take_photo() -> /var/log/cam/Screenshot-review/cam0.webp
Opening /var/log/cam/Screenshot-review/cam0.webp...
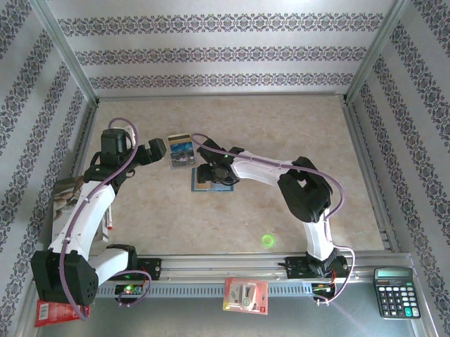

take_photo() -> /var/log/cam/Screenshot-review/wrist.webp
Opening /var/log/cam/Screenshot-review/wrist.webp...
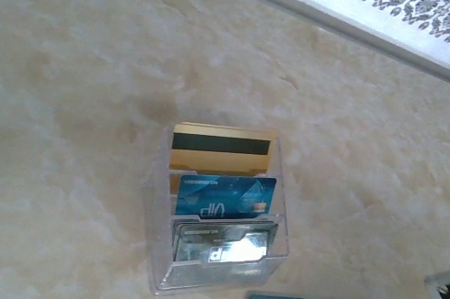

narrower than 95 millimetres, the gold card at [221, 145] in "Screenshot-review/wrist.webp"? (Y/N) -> Y
